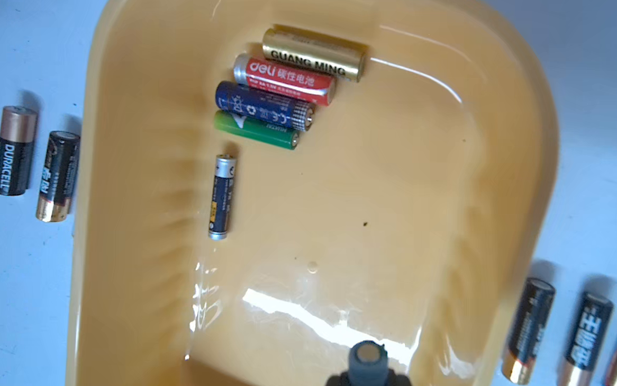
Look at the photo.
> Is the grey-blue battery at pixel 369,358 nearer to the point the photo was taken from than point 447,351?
yes
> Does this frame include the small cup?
no
